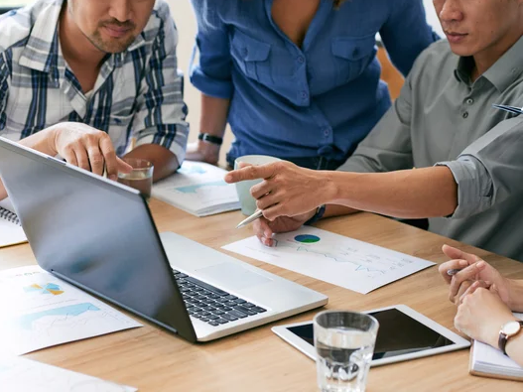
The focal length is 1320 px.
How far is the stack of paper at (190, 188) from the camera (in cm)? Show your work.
Edges: (166, 178), (239, 209)
Actual size: about 16.8 cm
Apparent size = sqrt((239 - 166)^2 + (209 - 178)^2) = 79 px
Depth = focal length * actual size / apparent size = 1320 * 16.8 / 79 = 280.7 cm
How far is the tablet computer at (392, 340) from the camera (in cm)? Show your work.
Edges: (272, 328), (469, 347)
Actual size: about 30.1 cm
Apparent size = sqrt((469 - 272)^2 + (347 - 328)^2) = 198 px
Depth = focal length * actual size / apparent size = 1320 * 30.1 / 198 = 200.7 cm
